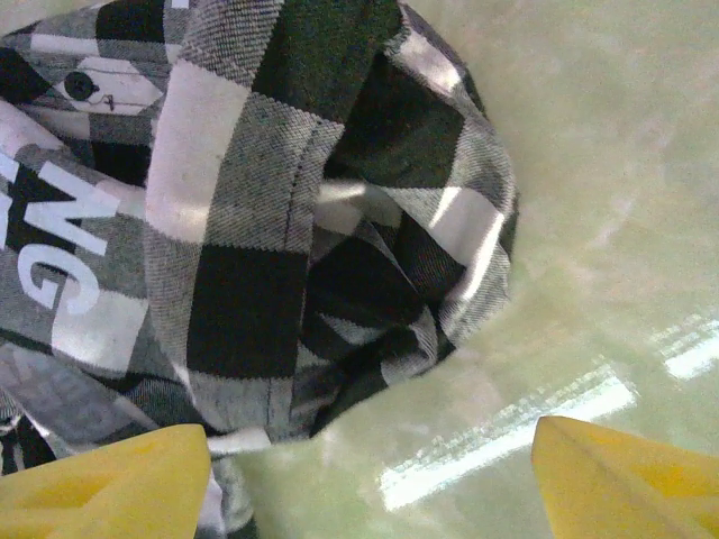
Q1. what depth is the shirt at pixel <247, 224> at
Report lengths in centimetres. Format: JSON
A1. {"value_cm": 11.2}

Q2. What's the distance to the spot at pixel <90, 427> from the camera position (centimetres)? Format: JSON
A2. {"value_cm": 20.3}

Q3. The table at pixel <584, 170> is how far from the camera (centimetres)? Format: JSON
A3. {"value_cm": 16.1}

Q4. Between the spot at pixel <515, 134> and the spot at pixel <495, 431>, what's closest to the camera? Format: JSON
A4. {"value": "spot at pixel <515, 134>"}

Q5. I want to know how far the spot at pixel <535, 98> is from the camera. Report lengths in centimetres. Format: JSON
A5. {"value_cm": 16.2}

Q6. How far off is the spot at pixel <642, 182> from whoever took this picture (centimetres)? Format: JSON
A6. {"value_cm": 15.5}

